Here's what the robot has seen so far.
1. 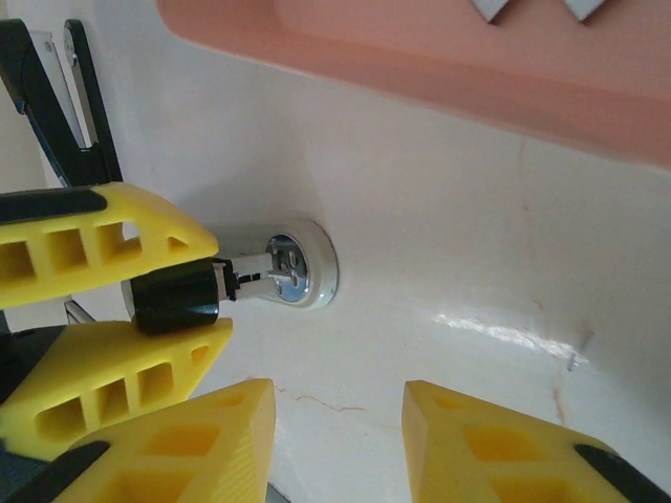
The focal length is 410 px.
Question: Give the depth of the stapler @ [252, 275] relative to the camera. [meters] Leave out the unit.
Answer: 0.161

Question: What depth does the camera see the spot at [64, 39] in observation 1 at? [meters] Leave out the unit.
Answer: 0.340

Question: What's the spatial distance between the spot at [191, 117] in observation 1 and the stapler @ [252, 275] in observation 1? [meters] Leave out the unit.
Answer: 0.109

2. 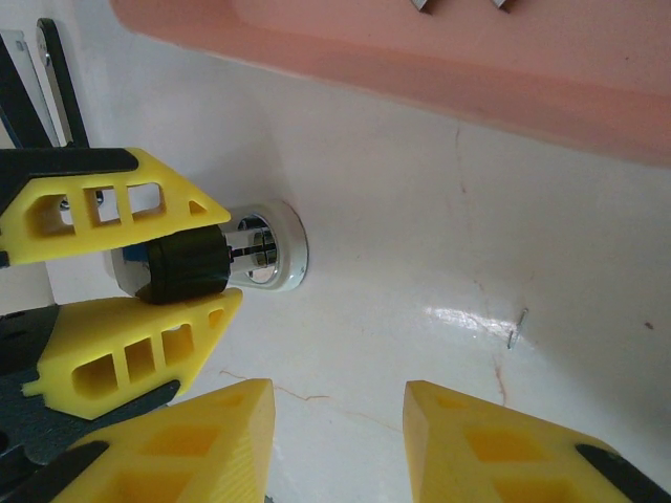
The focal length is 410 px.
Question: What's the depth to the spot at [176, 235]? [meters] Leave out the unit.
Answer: 0.127

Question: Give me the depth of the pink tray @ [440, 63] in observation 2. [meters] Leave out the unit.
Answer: 0.099

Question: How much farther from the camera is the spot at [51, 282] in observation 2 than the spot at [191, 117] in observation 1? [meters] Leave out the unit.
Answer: 0.390

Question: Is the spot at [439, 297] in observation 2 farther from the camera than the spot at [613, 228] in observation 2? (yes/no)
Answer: Yes

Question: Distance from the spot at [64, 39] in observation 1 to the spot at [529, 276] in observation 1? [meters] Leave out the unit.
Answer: 0.405

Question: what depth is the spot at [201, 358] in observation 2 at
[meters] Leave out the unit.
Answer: 0.131

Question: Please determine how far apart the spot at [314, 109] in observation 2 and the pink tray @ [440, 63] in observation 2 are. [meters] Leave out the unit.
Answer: 0.050

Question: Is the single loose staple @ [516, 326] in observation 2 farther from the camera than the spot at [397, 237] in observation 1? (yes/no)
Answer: No

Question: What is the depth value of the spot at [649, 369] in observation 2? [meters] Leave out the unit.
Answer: 0.084

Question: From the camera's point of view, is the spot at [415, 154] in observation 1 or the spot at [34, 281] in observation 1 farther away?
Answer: spot at [415, 154] in observation 1

